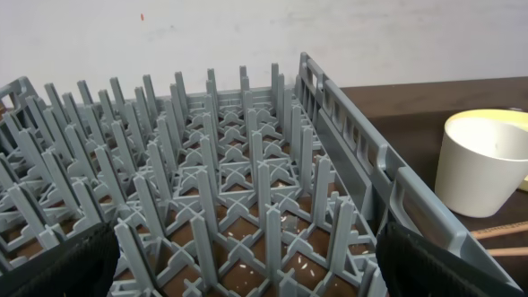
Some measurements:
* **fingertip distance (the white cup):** 27.5 centimeters
